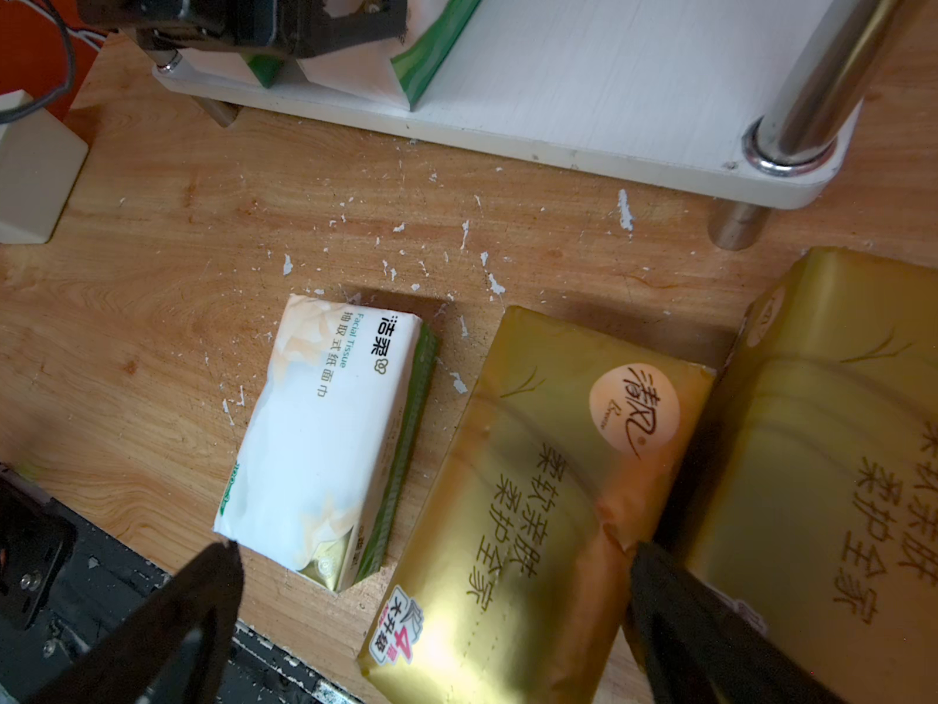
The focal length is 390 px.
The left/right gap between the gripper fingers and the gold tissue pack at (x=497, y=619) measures 0.02 metres right.
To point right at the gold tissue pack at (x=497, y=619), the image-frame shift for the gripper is down.
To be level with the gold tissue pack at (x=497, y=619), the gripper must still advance 0.02 metres.
